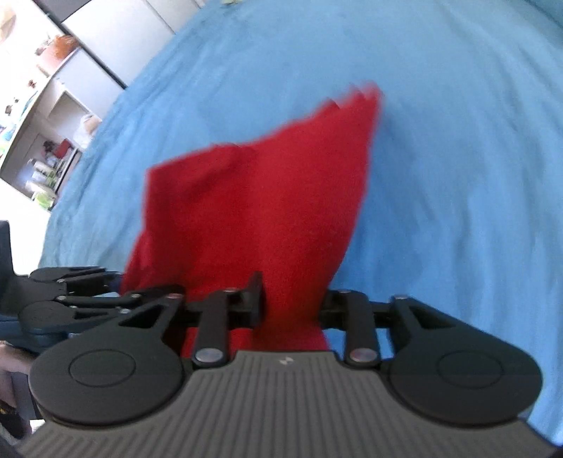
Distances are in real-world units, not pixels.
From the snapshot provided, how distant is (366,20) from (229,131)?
0.313m

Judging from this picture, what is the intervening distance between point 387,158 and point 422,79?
12.2 cm

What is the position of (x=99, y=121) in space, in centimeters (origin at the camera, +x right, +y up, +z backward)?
(-72.5, 41.3, -78.2)

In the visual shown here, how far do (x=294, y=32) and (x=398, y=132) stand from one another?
36.9cm

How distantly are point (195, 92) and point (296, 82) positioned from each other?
0.839 ft

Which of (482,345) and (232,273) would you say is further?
(232,273)

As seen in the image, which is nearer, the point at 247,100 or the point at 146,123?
the point at 247,100

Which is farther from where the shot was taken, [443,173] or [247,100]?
[247,100]

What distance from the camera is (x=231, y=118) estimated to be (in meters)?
0.336

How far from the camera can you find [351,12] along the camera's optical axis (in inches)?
14.71

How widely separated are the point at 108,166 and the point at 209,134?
1.116 ft

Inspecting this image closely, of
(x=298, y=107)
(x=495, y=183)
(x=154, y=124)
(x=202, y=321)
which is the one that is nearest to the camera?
(x=202, y=321)

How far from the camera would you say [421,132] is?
0.197 meters

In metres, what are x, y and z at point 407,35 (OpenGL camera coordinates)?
(0.174, 0.273, -0.272)

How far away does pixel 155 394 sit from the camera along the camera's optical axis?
0.043 metres

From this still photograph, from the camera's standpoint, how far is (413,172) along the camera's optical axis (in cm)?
18.5

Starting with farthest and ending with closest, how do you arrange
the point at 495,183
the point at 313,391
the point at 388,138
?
the point at 388,138 > the point at 495,183 > the point at 313,391

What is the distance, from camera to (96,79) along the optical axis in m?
0.738

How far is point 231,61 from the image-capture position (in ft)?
1.515

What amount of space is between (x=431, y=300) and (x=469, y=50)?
306mm

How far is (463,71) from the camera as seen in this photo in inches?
8.03

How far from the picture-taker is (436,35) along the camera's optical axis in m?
0.249

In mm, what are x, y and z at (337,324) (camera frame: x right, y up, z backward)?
(19, -36, -93)
